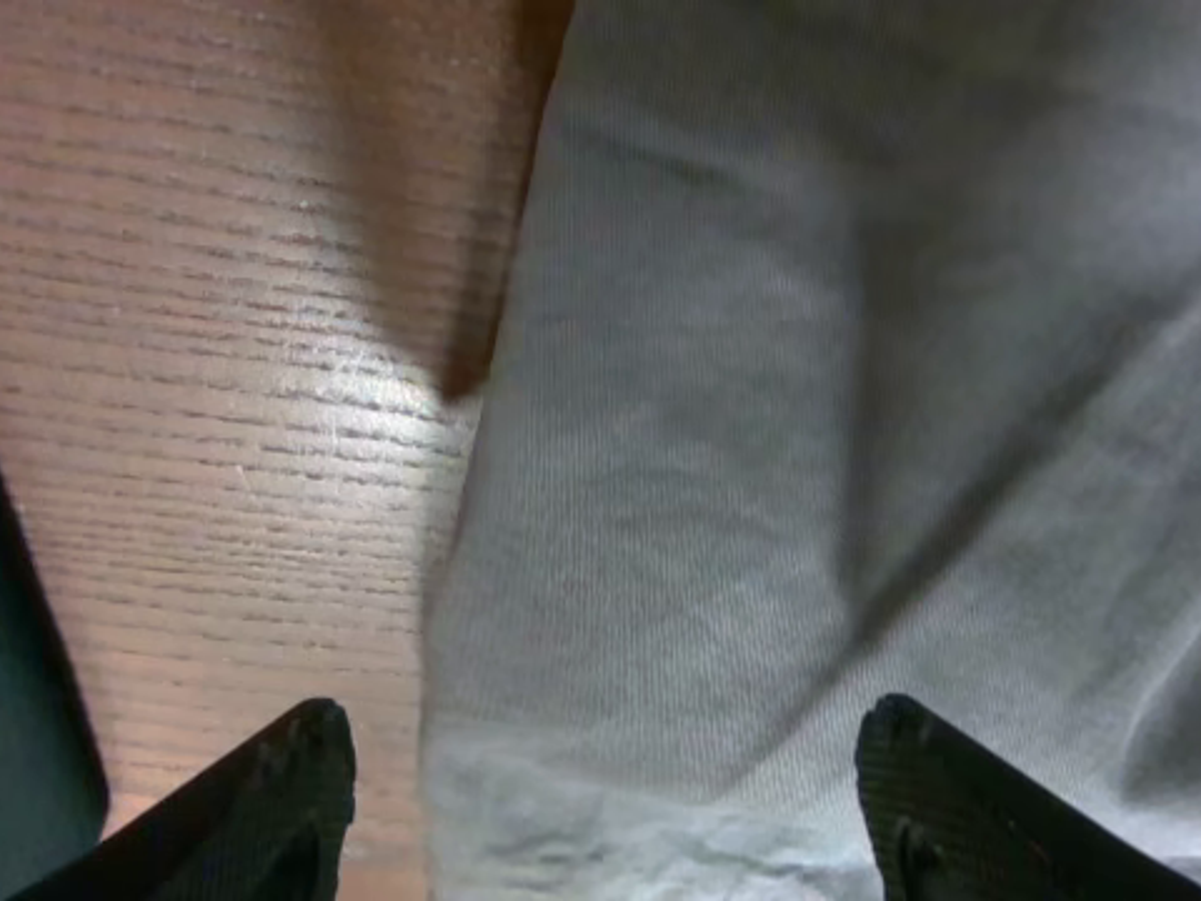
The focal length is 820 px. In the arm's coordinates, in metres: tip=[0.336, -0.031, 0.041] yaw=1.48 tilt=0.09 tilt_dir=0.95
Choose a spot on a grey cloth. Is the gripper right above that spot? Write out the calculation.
Grey cloth: pixel (944, 416)
Spot straight below the gripper: (581, 503)
Offset right in the image ≈ 0.061 m
Offset up in the image ≈ 0.015 m
Image right, in the arm's axes = (cos(yaw), sin(yaw)) = (cos(1.48), sin(1.48)) = (0.091, 0.996)
Image up, in the arm's axes = (-sin(yaw), cos(yaw)) = (-0.996, 0.091)
Move = offset right × image right + offset up × image up = 0.061 × (0.091, 0.996) + 0.015 × (-0.996, 0.091) = (-0.009, 0.062) m
Goal = tip + move = (0.336, -0.031) + (-0.009, 0.062) = (0.327, 0.031) m
Length of the move = √((-0.009)² + 0.062²) = 0.063 m
Lined up (within 0.02 m)? 0.063 ≥ 0.02, so no
